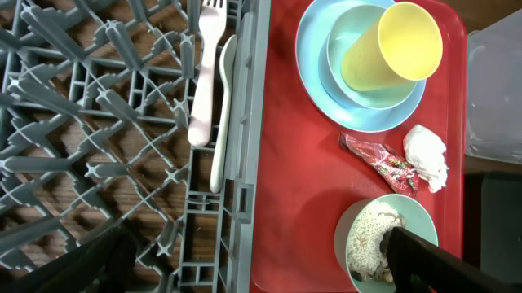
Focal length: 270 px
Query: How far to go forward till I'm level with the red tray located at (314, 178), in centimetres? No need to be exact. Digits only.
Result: 20
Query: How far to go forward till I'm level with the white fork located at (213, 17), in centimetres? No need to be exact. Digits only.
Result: 21
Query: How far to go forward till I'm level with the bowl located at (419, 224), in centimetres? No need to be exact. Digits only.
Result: 17
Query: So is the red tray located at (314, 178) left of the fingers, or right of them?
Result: right
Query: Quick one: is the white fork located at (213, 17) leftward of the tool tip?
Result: yes
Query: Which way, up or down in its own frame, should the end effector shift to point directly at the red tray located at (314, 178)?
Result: down
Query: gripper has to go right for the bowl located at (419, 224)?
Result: yes
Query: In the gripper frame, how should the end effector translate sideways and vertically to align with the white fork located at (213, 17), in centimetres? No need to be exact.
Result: left: 5, then up: 7
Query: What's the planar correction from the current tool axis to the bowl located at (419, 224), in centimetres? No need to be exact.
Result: right: 19, then down: 15
